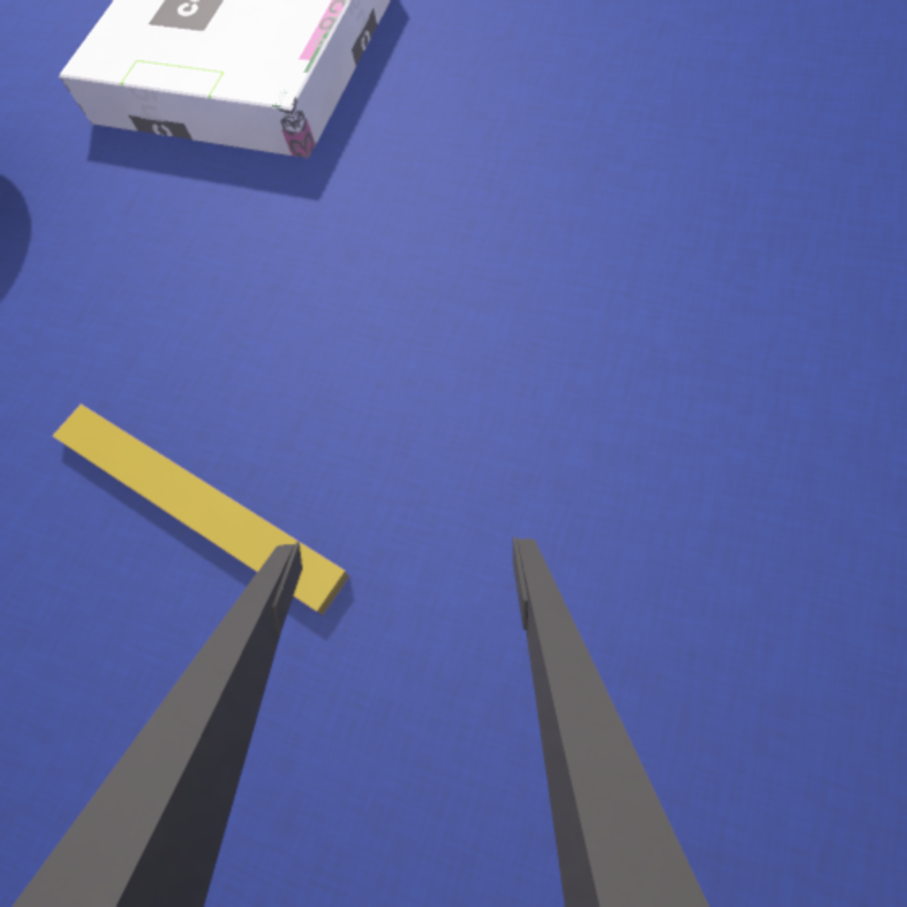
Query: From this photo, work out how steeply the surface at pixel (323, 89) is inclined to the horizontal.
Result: 90°
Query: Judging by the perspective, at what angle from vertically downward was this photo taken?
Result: 25°
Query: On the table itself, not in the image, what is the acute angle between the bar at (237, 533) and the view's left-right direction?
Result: 32°
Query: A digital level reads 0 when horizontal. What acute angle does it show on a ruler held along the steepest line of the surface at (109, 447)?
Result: 0°
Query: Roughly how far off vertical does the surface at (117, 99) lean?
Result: 0°
